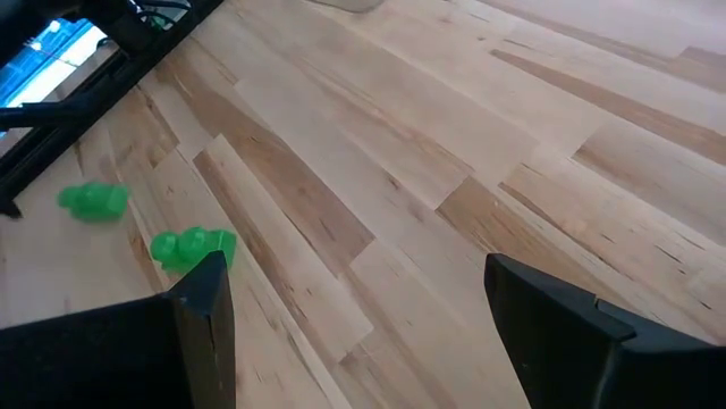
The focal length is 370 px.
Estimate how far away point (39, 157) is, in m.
0.51
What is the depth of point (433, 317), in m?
0.24
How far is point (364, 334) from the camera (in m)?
0.26
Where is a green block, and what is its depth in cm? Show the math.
Position in the image: (179, 250)
Endpoints: (152, 256), (235, 243)
Span in pixels = sqrt((235 - 152)**2 + (256 - 243)**2) = 84 px
True span ~ 6.8 cm
Distance from the camera = focal length * true span / span in pixels = 370 * 6.8 / 84 = 30.0 cm
